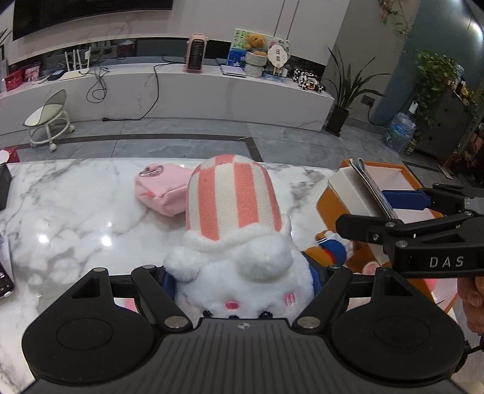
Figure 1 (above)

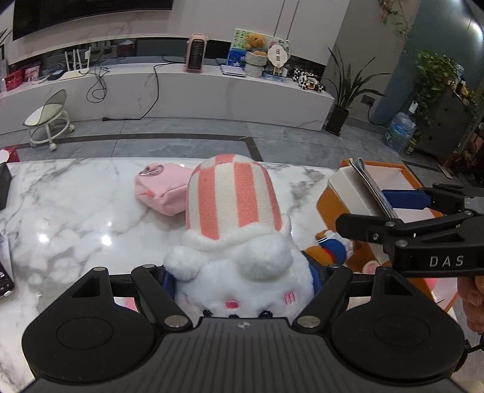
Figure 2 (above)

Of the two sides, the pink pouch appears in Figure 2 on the left.
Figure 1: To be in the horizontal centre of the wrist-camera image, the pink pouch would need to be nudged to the right.
